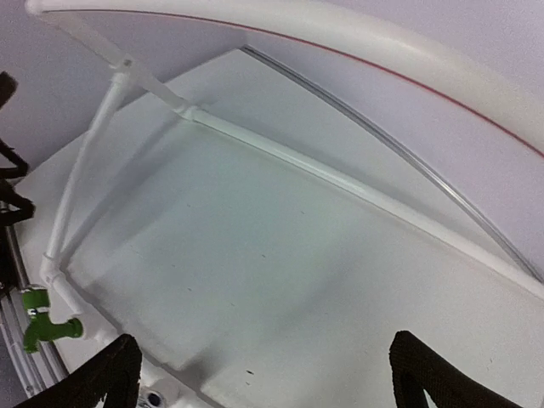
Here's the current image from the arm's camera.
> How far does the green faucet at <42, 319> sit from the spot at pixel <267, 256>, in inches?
roughly 12.8 inches
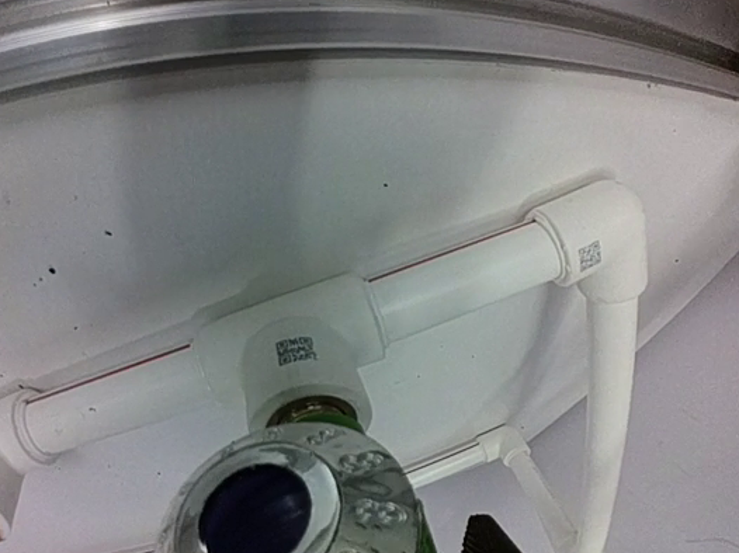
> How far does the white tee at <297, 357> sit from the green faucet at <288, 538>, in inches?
roughly 3.2 inches
